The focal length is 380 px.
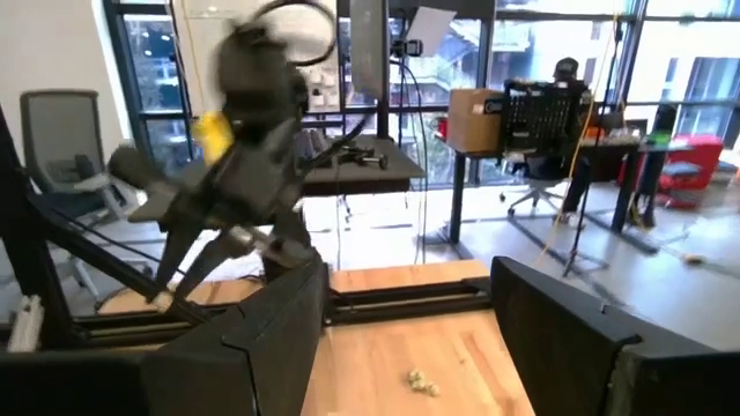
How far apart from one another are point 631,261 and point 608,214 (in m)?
0.86

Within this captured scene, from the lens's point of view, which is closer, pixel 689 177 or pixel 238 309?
pixel 238 309

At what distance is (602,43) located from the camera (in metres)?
3.51

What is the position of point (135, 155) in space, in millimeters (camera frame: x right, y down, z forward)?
(-195, -42, 299)

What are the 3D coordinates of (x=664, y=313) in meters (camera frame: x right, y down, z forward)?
(1.567, 0.581, 2.020)

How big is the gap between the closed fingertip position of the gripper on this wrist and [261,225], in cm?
24.3

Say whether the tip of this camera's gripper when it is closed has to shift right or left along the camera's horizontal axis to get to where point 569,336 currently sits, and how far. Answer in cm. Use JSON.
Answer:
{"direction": "right", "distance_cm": 2.5}

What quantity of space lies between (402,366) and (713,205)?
437.7 centimetres

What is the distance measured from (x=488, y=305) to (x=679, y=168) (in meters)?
3.82

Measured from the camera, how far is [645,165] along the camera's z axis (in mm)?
2945

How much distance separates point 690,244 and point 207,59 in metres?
3.84

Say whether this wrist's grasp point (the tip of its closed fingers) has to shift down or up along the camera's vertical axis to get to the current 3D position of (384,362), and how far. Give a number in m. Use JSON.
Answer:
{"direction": "down", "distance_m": 0.215}

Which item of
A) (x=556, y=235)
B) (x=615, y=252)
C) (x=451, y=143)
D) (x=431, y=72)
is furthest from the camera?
(x=431, y=72)

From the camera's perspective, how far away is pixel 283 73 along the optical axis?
304 millimetres

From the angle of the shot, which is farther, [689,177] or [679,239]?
[689,177]

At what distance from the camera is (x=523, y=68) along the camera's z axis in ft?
11.56

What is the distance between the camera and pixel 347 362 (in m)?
0.56

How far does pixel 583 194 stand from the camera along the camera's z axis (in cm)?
267.3

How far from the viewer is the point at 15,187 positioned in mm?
483

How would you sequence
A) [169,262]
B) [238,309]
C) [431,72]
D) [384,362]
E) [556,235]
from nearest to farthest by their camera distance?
[238,309] → [169,262] → [384,362] → [556,235] → [431,72]

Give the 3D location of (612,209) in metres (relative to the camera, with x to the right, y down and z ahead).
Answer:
(2.138, 0.021, 3.379)

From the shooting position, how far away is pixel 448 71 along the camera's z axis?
3446 mm

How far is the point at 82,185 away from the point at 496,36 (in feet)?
10.98

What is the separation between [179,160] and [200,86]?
36.63 inches

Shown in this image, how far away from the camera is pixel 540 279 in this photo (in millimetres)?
87

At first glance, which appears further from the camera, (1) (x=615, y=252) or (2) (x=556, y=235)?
(2) (x=556, y=235)

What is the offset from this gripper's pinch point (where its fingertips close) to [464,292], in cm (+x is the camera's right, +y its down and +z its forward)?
(15.6, 14.5, 60.5)
